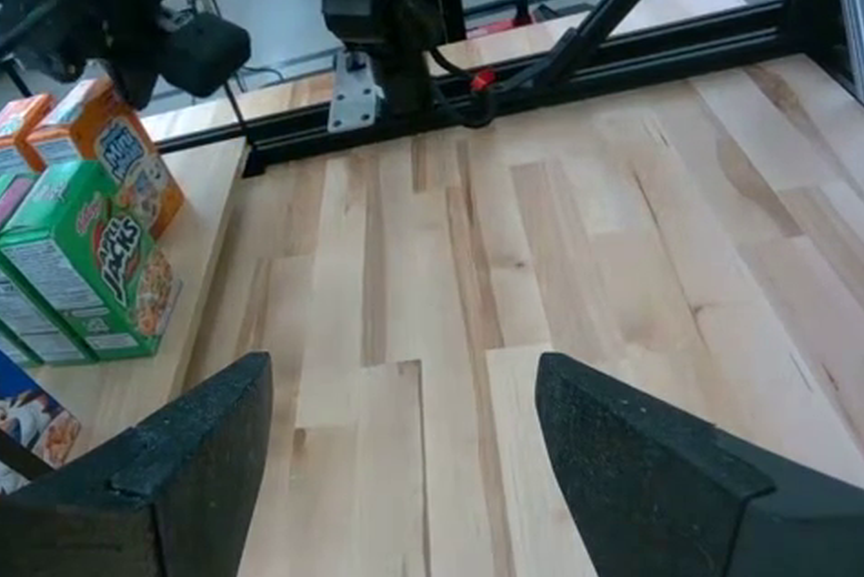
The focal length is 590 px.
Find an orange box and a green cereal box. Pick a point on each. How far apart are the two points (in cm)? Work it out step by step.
Orange box: pixel (90, 130), depth ~ 44.7 cm
Green cereal box: pixel (75, 241), depth ~ 35.1 cm
Offset in the image plane ~ 9.6 cm
Depth offset = 44.7 - 35.1 = 9.6 cm
Straight-line distance = sqrt(offset in the image plane**2 + depth offset**2) = sqrt(9.6**2 + 9.6**2) = 13.6 cm
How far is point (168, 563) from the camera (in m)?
0.06
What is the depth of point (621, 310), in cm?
39.1
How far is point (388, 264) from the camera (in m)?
0.48
